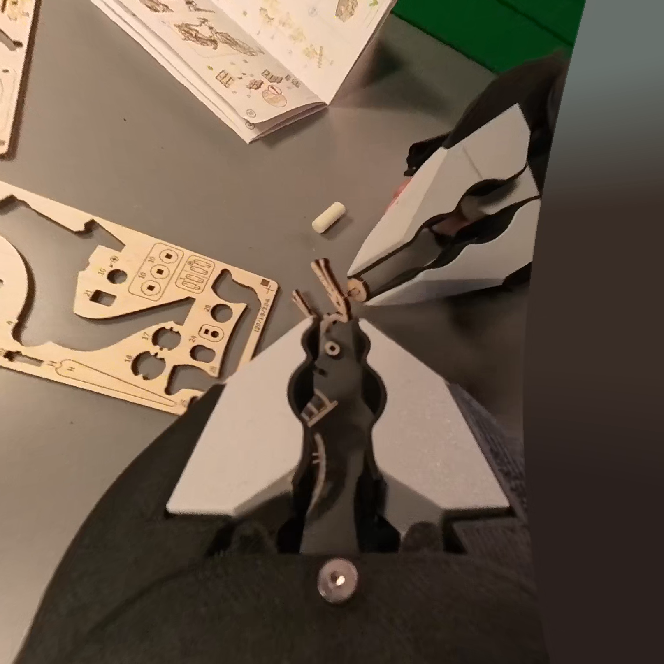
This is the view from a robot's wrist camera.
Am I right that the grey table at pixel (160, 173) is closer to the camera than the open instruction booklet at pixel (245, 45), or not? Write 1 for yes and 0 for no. 1
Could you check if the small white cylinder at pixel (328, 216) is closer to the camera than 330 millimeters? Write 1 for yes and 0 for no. 1
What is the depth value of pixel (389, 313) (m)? Roughly 0.220 meters.
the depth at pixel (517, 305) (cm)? Pixel (517, 305) sits about 25.2 centimeters away.
